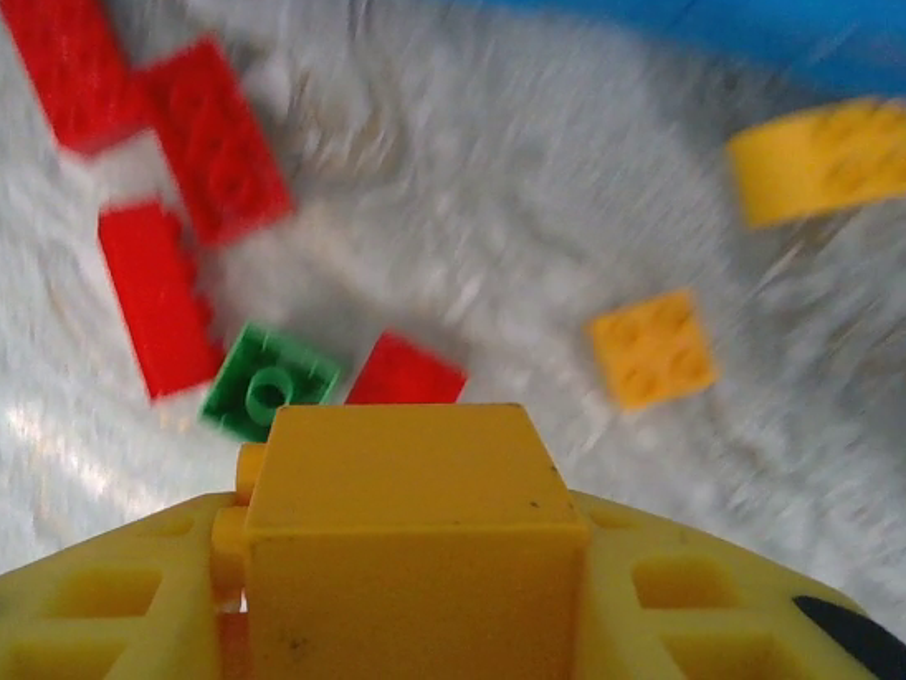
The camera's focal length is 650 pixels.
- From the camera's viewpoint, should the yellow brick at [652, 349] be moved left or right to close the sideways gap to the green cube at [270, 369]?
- left
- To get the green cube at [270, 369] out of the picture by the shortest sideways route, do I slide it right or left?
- left
